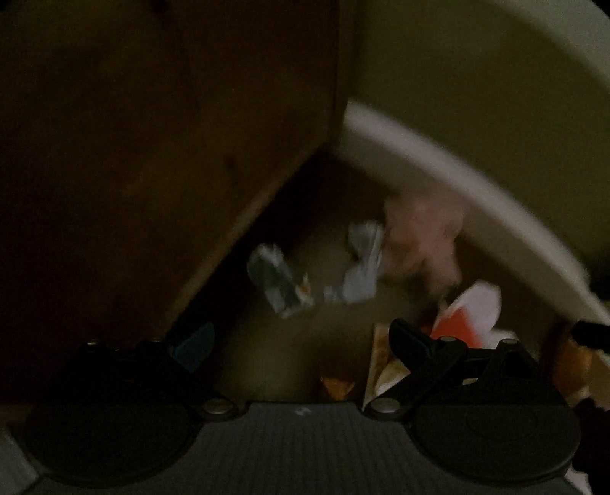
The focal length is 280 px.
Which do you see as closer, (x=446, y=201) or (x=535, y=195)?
(x=535, y=195)

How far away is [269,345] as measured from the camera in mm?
329

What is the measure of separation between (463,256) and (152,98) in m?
0.425

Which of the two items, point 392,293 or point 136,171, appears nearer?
point 136,171

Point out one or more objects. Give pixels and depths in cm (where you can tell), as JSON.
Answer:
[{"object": "white baseboard", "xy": [457, 190], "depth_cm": 31.3}, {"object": "dark wooden cabinet", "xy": [152, 152], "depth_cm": 12.7}, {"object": "pink tissue", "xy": [423, 239], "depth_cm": 33.1}, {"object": "orange-and-white paper", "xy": [469, 316]}, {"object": "wrappers", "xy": [278, 281]}]

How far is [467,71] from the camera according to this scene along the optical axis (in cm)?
19.7

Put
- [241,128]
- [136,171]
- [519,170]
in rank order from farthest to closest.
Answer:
[519,170], [241,128], [136,171]

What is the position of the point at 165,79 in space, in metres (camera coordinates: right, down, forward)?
(-0.065, -0.082, 0.104)

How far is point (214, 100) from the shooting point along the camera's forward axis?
0.139 metres

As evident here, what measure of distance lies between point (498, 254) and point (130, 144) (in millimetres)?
450

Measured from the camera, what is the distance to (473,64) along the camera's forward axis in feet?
0.611

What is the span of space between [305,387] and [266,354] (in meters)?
0.063

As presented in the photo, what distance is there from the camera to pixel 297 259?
36.6cm

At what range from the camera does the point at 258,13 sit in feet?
0.371

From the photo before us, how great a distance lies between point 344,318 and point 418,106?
0.901 feet

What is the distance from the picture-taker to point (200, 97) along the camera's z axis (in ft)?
0.424

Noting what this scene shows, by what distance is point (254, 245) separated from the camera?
14.40 inches

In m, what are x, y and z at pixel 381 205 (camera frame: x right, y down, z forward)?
(0.108, -0.067, 0.379)
